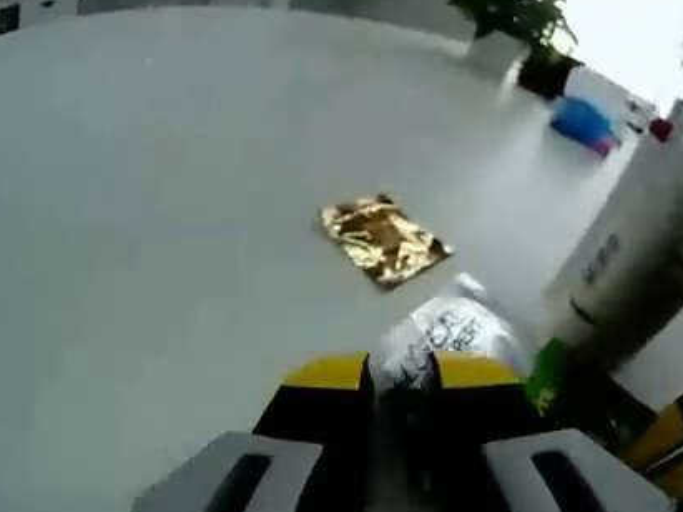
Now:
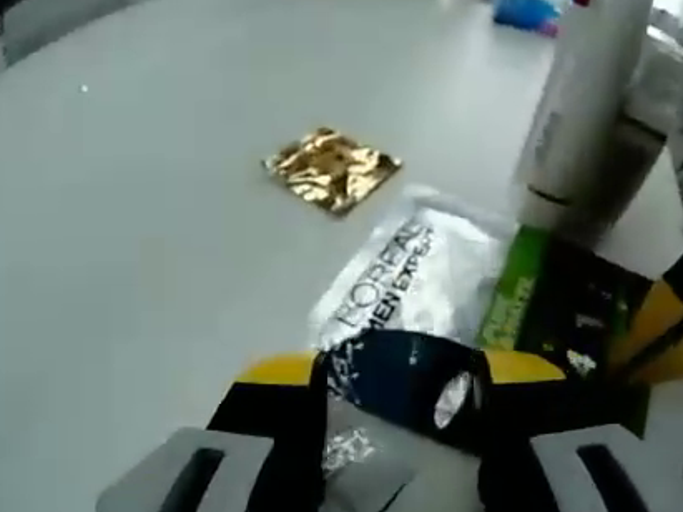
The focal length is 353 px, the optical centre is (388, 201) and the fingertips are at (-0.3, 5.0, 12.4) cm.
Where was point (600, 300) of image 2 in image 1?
[608, 425]
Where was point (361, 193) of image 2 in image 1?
[409, 271]
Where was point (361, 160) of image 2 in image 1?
[414, 238]
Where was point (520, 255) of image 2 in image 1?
[547, 366]
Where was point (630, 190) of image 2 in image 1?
[659, 323]
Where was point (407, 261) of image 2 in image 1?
[451, 345]
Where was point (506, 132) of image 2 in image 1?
[549, 243]
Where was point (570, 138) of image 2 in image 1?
[624, 264]
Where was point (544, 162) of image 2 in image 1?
[593, 282]
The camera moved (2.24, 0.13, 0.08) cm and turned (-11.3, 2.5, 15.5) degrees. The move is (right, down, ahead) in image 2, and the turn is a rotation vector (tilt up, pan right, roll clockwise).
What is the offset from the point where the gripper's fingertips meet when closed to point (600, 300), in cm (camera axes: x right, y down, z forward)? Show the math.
In image 1: (608, 425)
Lens distortion: too large to triangulate
Estimated depth: about 14.8 cm
Right of the camera: about 10.6 cm
Down from the camera: about 4.9 cm
Offset = (right, down, depth) - fingertips = (10.6, 4.9, 14.8) - (-0.3, 5.0, 12.4) = (10.9, -0.1, 2.4) cm
Between the fingers? no
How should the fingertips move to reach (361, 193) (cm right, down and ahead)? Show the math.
In image 1: (409, 271)
Lens distortion: small
Without the rotation = (409, 271) rotated by (11.3, -2.5, -15.5) degrees = (402, 195)
Shift in x = 402 - 361 = 41 px
Pixels from centre = 402 - 388 = 14 px
Depth = (focal length * move right - pixels from centre * move ahead) / shift = (353 * 2.24 - 14 * 0.08) / 41 = (790.72 - 1.12) / 41 = 789.6 / 41 = 19.3 cm
Right of the camera = (x - centre x) * depth / focal length = (361 - 388) * 19.3 / 353 = -1.5 cm
Down from the camera = (y - centre y) * depth / focal length = (193 - 201) * 19.3 / 353 = -0.4 cm
Offset = (right, down, depth) - fingertips = (-1.5, -0.4, 19.3) - (-0.3, 5.0, 12.4) = (-1.2, -5.4, 6.9) cm
Between the fingers? no
